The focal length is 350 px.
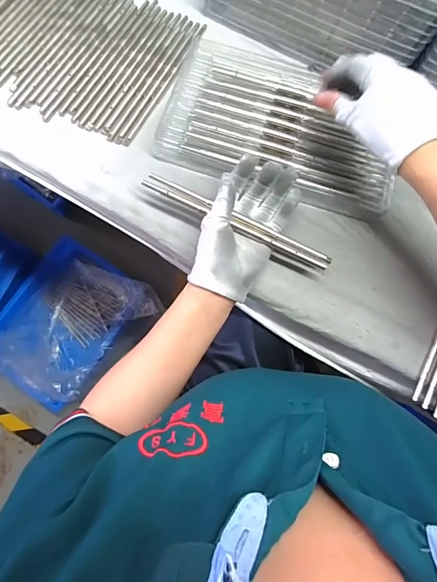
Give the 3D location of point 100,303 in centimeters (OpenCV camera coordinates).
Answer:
(-36.3, 3.4, 105.3)

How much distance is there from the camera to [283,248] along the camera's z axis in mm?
371

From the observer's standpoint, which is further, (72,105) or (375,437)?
(72,105)

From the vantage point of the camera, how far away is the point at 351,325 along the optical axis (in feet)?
1.28

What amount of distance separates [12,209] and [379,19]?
0.98 meters

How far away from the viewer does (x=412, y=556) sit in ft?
0.55

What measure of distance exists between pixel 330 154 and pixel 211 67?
189 millimetres

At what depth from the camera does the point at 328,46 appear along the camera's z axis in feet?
1.39

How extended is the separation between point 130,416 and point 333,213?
0.32m

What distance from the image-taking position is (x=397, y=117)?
12.19 inches

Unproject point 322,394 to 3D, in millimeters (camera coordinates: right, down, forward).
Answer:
(82, 81, 292)

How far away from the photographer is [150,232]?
1.281 feet

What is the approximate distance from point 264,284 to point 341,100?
7.89 inches

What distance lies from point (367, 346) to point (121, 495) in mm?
286

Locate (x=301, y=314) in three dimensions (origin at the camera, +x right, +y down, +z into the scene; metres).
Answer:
(0.090, 0.023, 0.390)

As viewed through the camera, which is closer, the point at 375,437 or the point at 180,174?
the point at 375,437

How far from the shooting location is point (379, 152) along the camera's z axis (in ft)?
1.04

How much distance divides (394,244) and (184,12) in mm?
417

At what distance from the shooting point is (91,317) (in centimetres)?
106.0

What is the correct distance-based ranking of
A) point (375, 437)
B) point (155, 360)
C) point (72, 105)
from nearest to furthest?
point (375, 437), point (155, 360), point (72, 105)

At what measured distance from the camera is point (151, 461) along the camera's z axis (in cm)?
23.3

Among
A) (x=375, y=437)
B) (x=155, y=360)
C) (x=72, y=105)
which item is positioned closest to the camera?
(x=375, y=437)

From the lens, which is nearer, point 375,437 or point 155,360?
point 375,437
